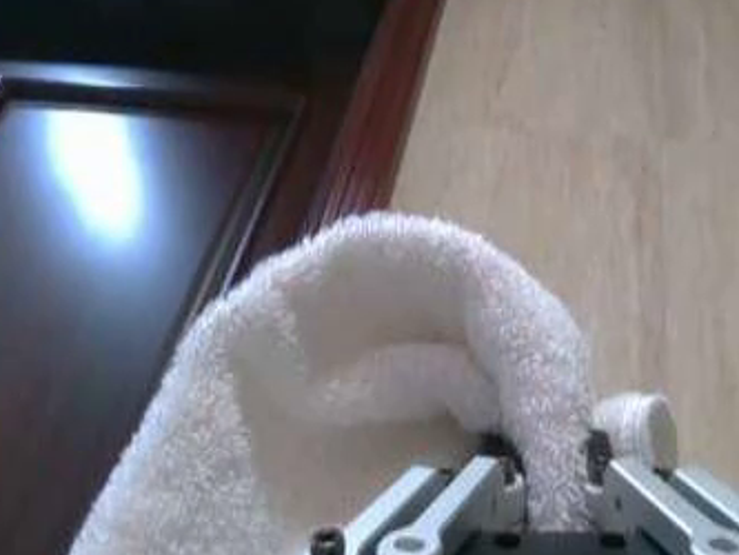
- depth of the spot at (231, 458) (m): 0.212
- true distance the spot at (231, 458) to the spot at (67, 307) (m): 0.682
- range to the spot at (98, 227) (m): 0.906
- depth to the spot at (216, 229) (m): 0.875
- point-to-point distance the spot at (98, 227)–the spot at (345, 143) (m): 0.336
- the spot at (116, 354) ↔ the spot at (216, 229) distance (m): 0.154
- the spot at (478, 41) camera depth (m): 0.825
